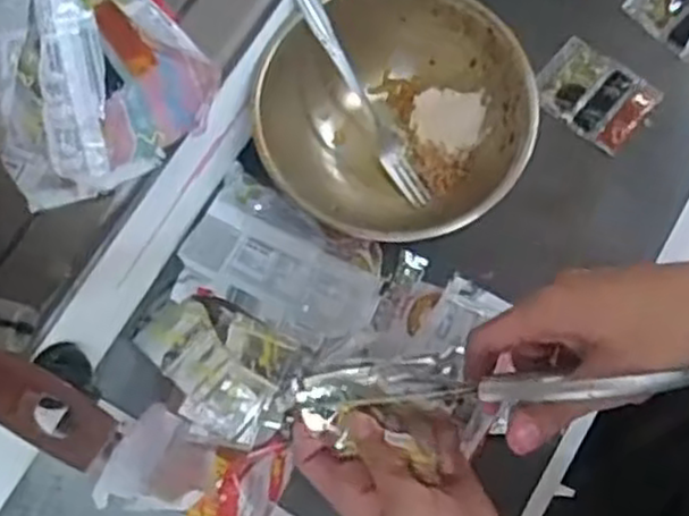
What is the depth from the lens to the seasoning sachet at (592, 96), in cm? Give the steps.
Edge pixels: (547, 62), (639, 127)
Physical span across the view ≈ 8.9 cm
Span in the image = √((639 − 547)² + (127 − 62)²) = 113 px
Focal length ≈ 840 px
Depth = focal length × physical span ÷ span in the image = 840 × 8.9 ÷ 113 = 66.2 cm
